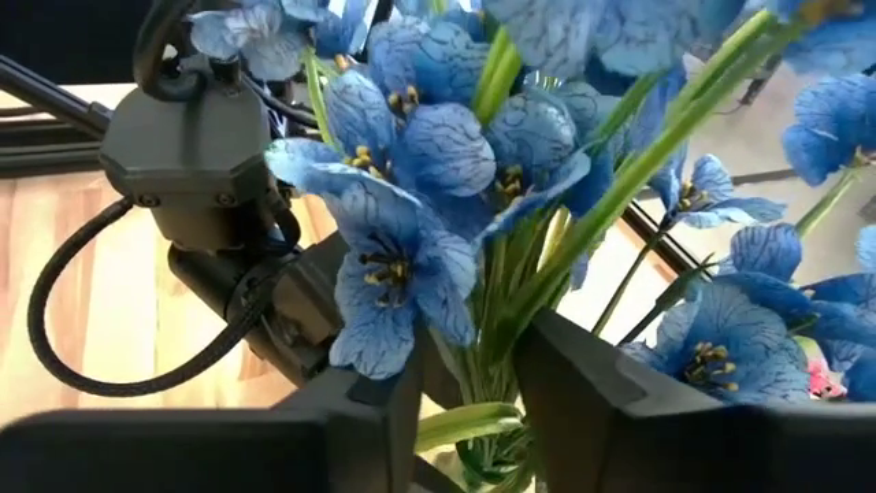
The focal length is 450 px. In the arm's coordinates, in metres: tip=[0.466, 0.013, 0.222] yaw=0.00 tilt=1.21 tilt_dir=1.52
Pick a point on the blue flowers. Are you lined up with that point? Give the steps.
Blue flowers: pixel (409, 178)
Spot straight below the gripper: (478, 316)
Offset right in the image ≈ -0.020 m
Offset up in the image ≈ 0.001 m
Image right, in the arm's axes = (cos(yaw), sin(yaw)) = (cos(0.00), sin(0.00)) = (1.000, 0.000)
Image up, in the arm's axes = (-sin(yaw), cos(yaw)) = (0.000, 1.000)
Move = offset right × image right + offset up × image up = -0.020 × (1.000, 0.000) + 0.001 × (0.000, 1.000) = (-0.020, 0.001) m
Target = tip + move = (0.466, 0.013) + (-0.020, 0.001) = (0.446, 0.014) m
Length of the move = √((-0.020)² + 0.001²) = 0.02002 m
Lined up (within 0.02 m)? 0.02002 ≥ 0.02, so no
